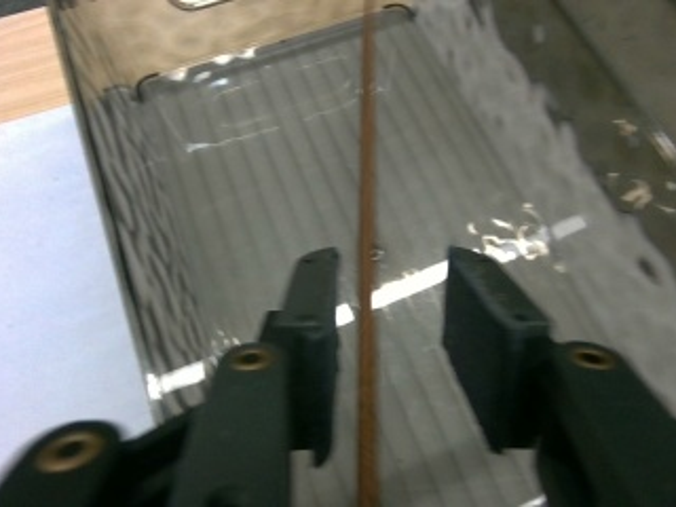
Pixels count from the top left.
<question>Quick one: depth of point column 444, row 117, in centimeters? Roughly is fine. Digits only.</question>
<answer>22</answer>
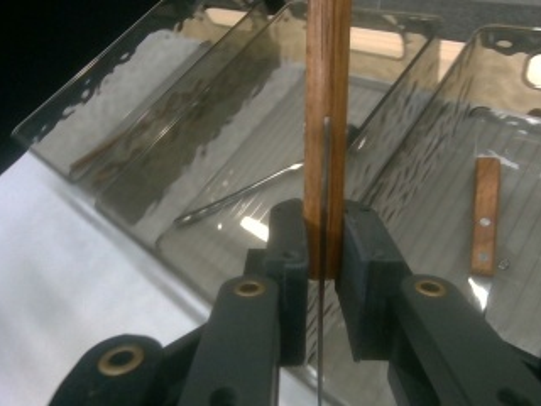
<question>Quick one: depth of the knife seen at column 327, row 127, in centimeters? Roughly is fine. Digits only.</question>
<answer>8</answer>
